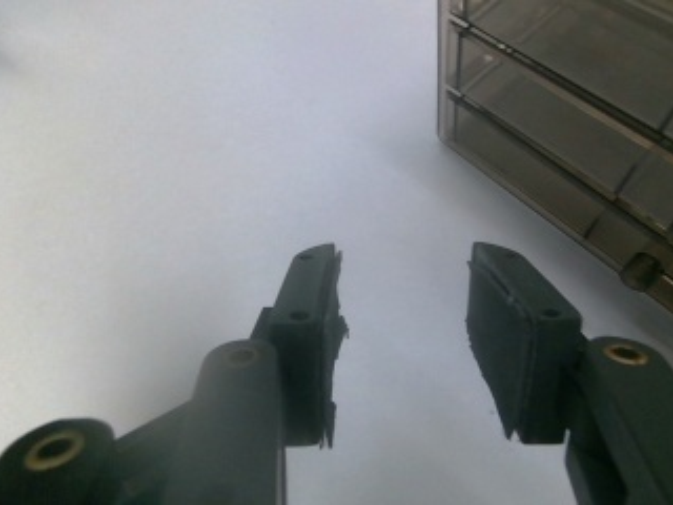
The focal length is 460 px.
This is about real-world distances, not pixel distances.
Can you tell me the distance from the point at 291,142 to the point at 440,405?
0.477ft

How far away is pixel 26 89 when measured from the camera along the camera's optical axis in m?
0.299

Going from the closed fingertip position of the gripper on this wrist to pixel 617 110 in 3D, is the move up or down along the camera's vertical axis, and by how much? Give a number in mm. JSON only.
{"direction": "up", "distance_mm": 46}

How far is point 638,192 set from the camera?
0.448 ft

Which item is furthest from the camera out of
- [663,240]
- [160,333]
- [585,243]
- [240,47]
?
[240,47]

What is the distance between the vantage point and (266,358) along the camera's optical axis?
7.2 centimetres

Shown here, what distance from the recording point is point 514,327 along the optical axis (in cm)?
7.6

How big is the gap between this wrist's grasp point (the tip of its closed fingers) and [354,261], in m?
0.090

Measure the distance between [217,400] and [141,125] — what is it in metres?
0.239

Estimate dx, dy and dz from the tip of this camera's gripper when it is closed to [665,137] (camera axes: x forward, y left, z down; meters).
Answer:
(0.004, -0.072, -0.037)

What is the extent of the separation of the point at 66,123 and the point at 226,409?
0.912 ft

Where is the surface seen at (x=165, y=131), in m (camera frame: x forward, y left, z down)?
(0.258, 0.094, -0.067)

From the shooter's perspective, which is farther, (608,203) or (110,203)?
(110,203)

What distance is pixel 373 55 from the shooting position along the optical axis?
247 mm

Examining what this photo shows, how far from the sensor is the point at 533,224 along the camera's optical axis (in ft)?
0.622

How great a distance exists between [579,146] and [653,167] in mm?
24

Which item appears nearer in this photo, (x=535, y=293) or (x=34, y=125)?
(x=535, y=293)

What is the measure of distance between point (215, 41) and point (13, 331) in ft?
0.630

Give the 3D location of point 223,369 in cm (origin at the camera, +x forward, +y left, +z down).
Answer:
(7.1, 1.7, 1.8)

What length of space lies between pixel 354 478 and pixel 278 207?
0.123m

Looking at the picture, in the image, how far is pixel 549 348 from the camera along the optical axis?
7.0 cm

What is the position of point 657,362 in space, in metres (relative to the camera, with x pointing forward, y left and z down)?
(0.062, -0.046, 0.016)

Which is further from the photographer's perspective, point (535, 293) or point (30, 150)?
point (30, 150)

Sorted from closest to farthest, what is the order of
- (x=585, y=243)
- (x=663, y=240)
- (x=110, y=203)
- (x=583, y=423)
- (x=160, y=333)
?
(x=583, y=423) → (x=663, y=240) → (x=585, y=243) → (x=160, y=333) → (x=110, y=203)

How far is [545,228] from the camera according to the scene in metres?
0.188

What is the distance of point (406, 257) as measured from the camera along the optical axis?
0.645 feet

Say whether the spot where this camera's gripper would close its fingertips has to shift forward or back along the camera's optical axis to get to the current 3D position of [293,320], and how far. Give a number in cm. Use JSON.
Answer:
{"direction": "back", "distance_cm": 3.4}
